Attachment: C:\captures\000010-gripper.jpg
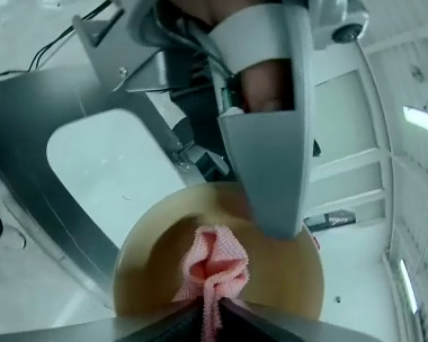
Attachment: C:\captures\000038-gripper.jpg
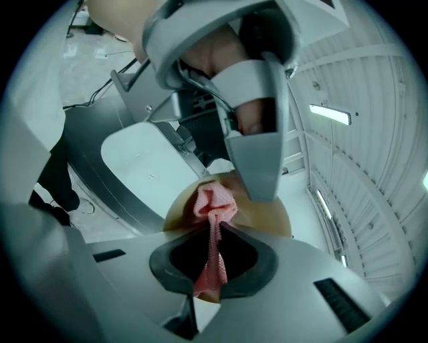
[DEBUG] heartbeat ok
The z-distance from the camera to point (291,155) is 11 feet.
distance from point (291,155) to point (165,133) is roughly 14 feet
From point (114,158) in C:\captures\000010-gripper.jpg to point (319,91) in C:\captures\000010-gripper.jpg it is 11 feet.
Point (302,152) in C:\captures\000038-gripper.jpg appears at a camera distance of 10 feet.
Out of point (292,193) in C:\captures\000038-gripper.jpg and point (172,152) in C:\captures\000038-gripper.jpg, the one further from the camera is point (292,193) in C:\captures\000038-gripper.jpg.
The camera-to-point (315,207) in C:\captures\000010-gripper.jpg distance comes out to 12 feet.
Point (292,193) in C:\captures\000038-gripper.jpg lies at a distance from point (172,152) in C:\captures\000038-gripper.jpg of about 19 feet.
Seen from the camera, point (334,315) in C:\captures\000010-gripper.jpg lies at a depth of 9 feet.
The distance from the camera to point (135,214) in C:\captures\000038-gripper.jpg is 1 foot.
